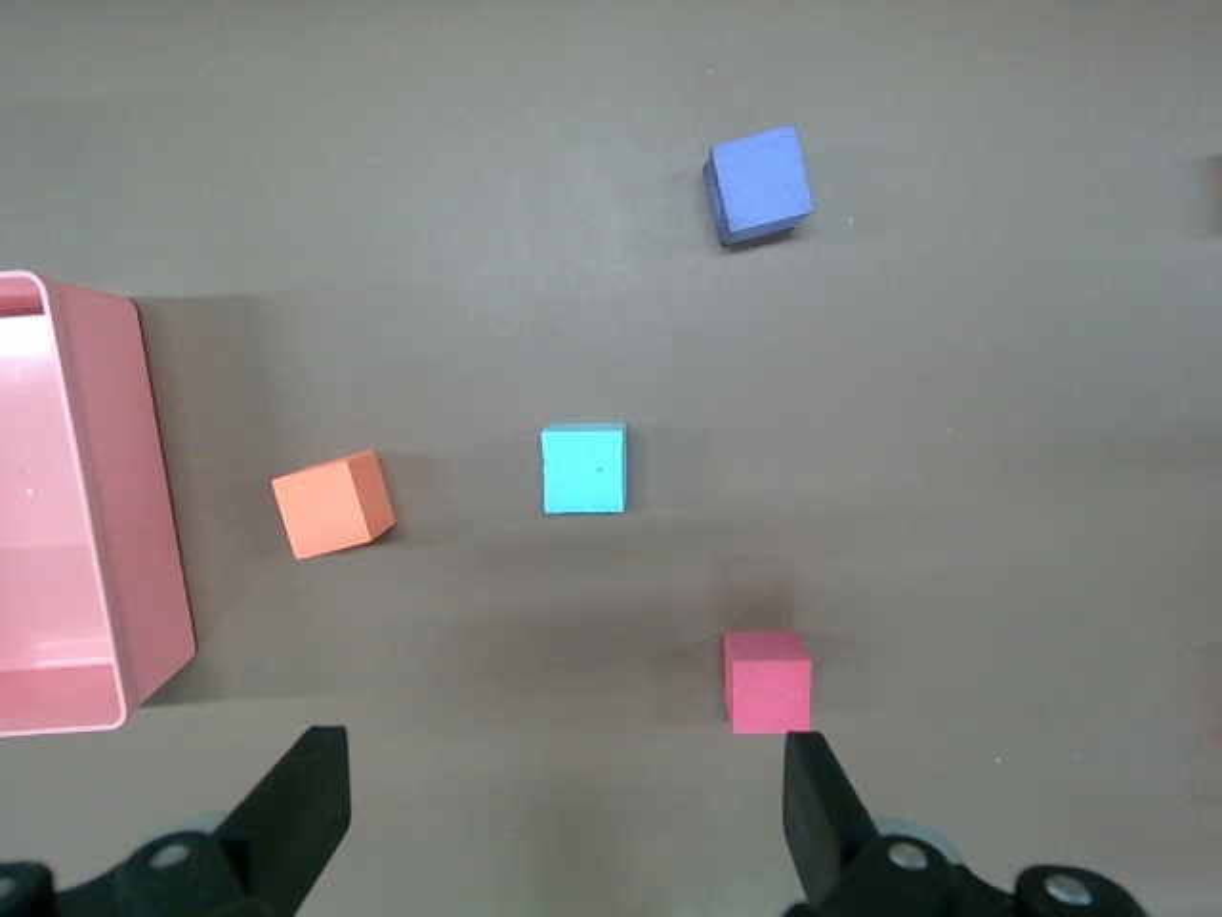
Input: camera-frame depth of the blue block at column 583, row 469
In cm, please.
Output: About 52.9 cm from the camera.
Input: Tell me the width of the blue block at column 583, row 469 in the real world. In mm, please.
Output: Approximately 60 mm.
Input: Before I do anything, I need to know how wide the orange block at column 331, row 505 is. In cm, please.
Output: About 8.0 cm across.
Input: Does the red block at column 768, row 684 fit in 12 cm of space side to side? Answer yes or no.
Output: yes
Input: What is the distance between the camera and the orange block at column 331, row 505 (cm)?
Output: The camera is 53.8 cm from the orange block at column 331, row 505.
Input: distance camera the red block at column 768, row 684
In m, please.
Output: 0.554 m, roughly.
